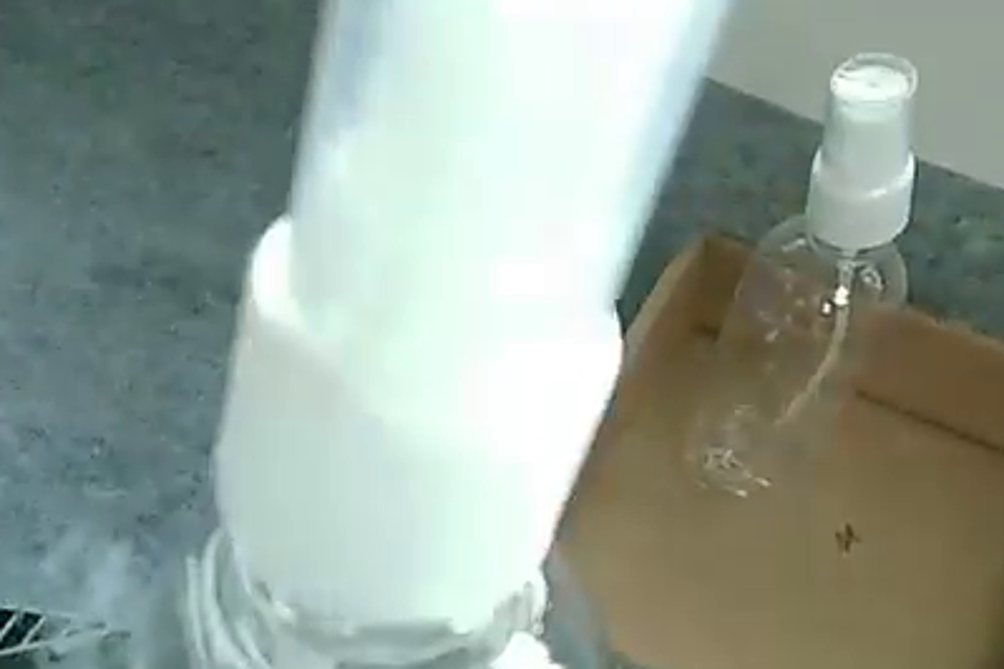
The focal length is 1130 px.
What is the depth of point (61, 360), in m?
0.382
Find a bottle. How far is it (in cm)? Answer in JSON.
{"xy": [829, 270], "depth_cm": 28.1}
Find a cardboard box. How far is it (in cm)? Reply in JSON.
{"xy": [912, 637], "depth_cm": 32.6}
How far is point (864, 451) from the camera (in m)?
0.361
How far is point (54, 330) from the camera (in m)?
0.390
